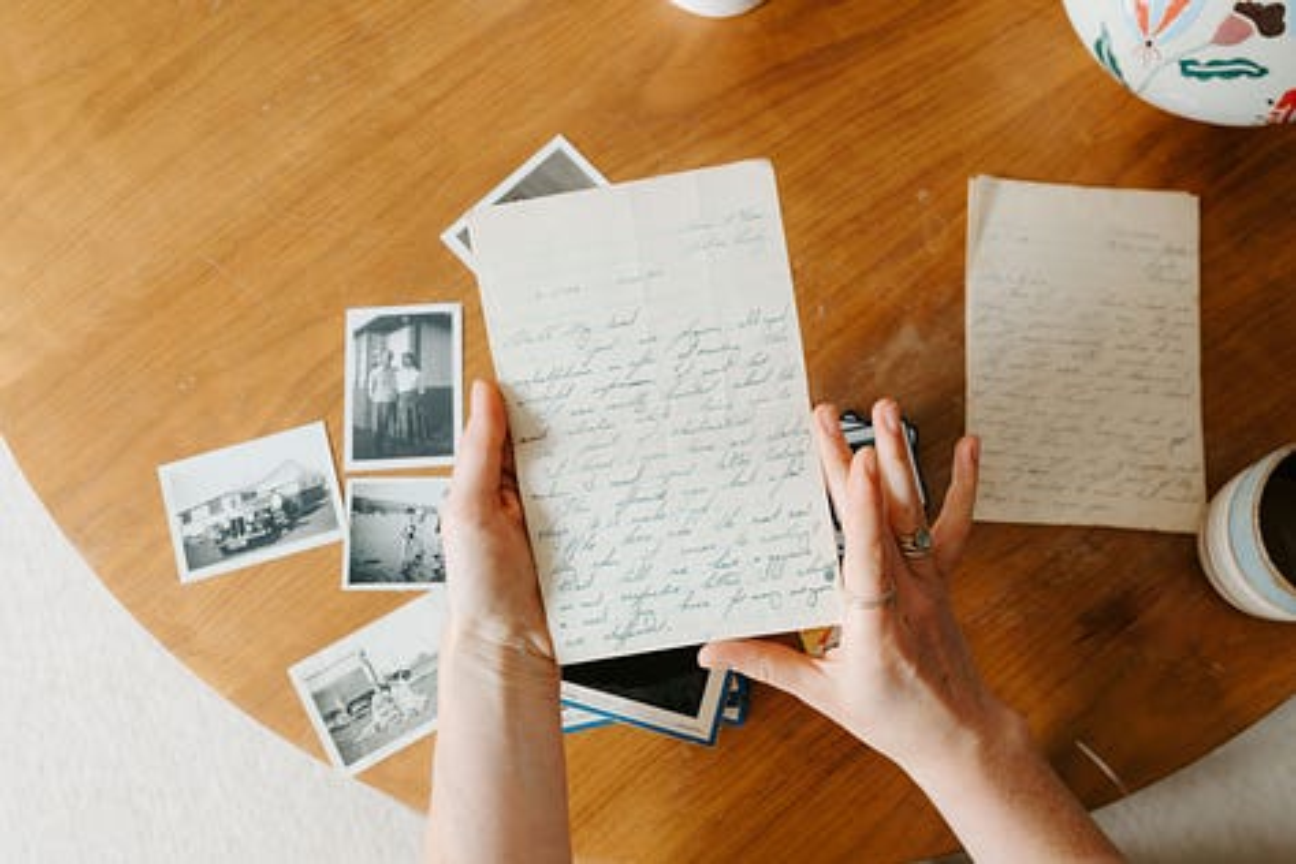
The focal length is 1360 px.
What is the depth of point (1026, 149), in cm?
78.8
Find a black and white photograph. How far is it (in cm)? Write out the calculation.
Location: (252, 501)
Edge pixels: (170, 531), (334, 474)
Apparent size = √((334 - 170)² + (531 - 474)²) = 174 px
True size ≈ 9.7 cm
Depth = focal length × true size / apparent size = 1360 × 9.7 / 174 = 75.8 cm
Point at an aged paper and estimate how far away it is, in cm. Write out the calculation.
Location: (657, 408)
Edge pixels: (619, 190), (701, 638)
Apparent size = √((701 - 619)² + (638 - 190)²) = 455 px
True size ≈ 23.2 cm
Depth = focal length × true size / apparent size = 1360 × 23.2 / 455 = 69.3 cm
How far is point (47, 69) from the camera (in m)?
0.806
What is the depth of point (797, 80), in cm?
79.3
